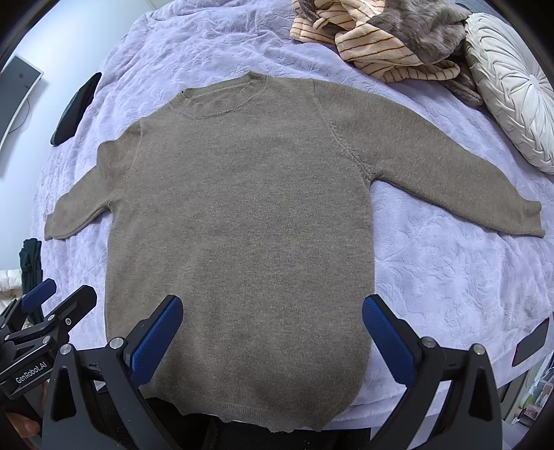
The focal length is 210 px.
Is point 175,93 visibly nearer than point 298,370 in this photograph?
No

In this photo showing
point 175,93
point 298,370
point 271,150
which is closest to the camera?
point 298,370

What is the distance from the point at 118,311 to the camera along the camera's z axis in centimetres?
26.9

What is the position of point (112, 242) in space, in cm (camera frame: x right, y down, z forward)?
(-28.0, 1.1, 29.9)

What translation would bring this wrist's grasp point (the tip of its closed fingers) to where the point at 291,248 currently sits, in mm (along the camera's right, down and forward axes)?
(21, -22, 112)

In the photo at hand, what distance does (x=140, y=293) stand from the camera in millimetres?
268

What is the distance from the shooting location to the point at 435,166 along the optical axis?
0.731 feet

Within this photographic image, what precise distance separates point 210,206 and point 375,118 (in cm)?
26.8

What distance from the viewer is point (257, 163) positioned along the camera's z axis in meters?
0.273

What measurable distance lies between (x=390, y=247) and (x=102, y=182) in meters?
0.523

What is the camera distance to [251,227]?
255 mm

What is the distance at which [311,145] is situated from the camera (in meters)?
0.264

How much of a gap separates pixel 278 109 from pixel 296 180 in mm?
129

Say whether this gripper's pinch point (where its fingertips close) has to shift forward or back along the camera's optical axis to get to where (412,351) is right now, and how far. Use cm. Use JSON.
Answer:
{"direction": "back", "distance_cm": 7.1}

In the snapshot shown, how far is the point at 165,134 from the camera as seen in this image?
318 mm

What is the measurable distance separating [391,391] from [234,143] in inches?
15.79

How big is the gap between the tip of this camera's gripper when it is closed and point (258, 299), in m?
0.112

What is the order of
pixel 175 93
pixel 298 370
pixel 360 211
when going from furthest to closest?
pixel 175 93
pixel 360 211
pixel 298 370

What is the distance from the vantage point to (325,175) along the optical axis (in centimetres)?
25.2

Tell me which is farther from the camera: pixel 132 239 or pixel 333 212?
pixel 132 239

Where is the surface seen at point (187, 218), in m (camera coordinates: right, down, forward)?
(-0.114, -0.023, 0.274)

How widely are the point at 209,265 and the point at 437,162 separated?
345 mm

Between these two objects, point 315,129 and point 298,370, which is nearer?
point 298,370

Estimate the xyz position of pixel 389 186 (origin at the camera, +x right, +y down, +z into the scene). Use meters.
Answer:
(0.150, -0.064, 0.238)

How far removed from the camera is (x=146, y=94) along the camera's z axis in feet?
1.184

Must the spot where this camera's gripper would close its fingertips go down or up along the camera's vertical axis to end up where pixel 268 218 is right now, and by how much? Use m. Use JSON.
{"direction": "up", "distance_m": 0.057}

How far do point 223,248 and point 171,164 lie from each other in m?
0.168
